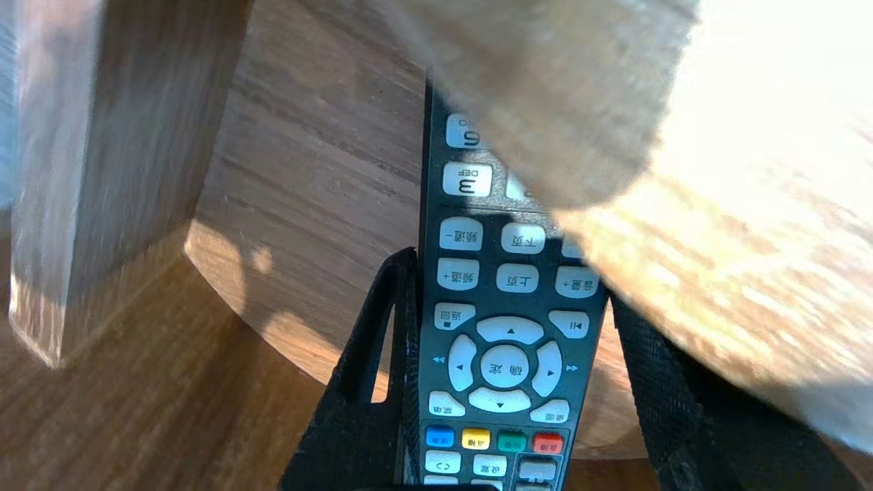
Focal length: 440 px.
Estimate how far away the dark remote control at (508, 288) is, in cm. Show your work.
Real span ≈ 4.3 cm
Edges: (421, 288), (604, 290)
Span in pixels = √((604 − 421)² + (290 − 288)²) = 183 px
Distance = focal length × real span ÷ span in pixels = 440 × 4.3 ÷ 183 = 10.3 cm
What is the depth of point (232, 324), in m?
0.19
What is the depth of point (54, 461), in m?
0.12
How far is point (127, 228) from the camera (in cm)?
12.5
